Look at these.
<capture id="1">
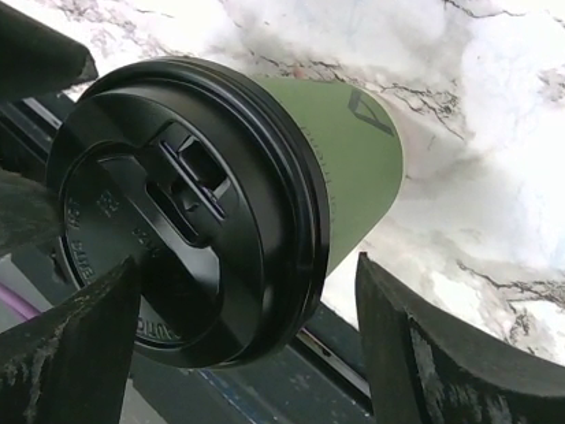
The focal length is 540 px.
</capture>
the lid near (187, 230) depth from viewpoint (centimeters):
13.1
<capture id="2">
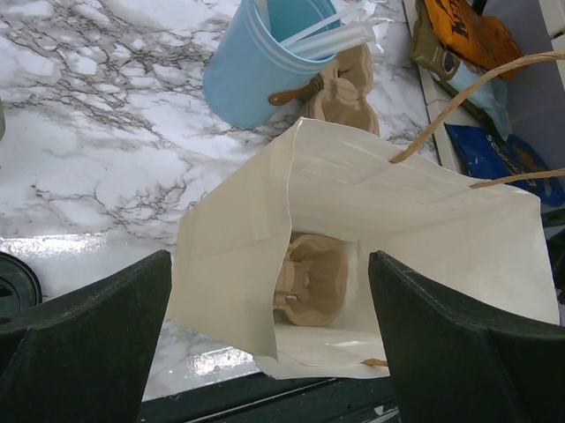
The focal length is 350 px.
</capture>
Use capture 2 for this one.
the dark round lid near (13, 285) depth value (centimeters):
30.1
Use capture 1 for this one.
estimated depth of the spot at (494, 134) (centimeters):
20.5
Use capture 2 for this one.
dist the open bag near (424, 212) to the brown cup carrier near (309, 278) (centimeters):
20.1
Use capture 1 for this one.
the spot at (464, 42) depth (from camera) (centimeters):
20.1
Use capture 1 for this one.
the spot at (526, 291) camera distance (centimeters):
21.4
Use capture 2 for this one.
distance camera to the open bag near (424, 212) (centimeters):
29.8
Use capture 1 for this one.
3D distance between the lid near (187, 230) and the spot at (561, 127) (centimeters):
14.1
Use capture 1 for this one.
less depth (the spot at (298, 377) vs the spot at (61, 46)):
spot at (61, 46)
